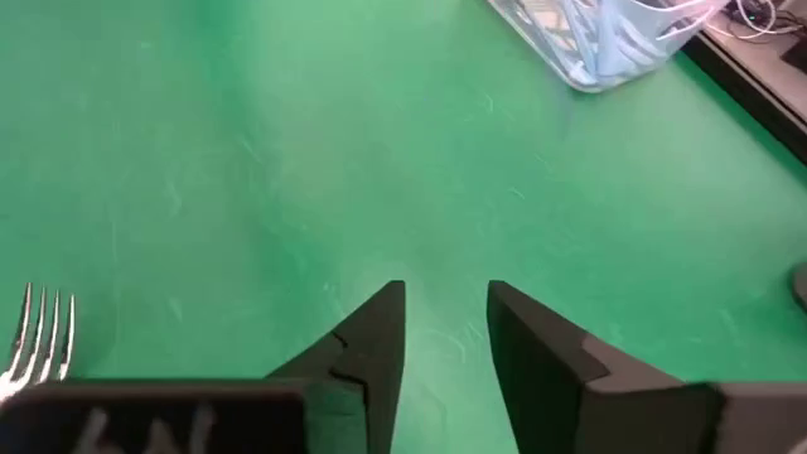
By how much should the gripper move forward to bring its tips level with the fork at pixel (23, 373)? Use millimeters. 50 mm
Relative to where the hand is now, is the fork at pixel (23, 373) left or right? left
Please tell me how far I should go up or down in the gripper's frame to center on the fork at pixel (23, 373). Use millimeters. 69 mm down
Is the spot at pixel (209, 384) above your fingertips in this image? no
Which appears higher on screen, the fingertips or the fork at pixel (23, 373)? the fingertips
